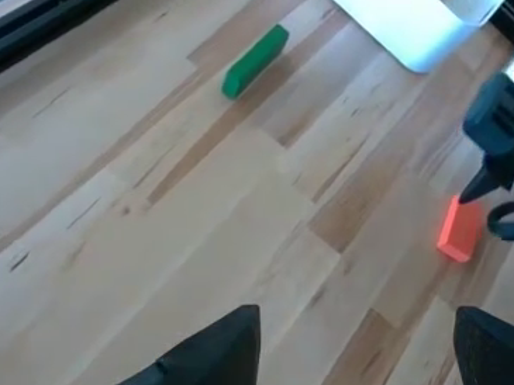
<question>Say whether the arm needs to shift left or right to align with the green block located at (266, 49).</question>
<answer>left</answer>
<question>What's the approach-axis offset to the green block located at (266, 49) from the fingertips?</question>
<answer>32.2 centimetres</answer>
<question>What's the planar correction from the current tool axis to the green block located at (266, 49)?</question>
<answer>left 6.0 centimetres / up 8.3 centimetres</answer>
